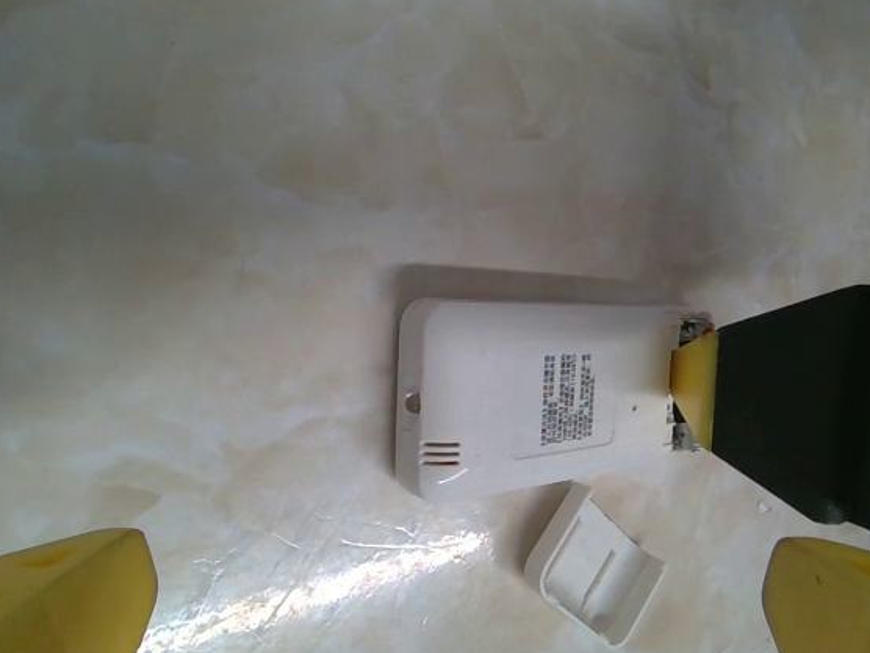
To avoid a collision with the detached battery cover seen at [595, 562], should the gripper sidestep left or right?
left
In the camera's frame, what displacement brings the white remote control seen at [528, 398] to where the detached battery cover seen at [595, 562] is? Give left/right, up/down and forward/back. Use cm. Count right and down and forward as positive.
(2.9, 6.2, 4.6)
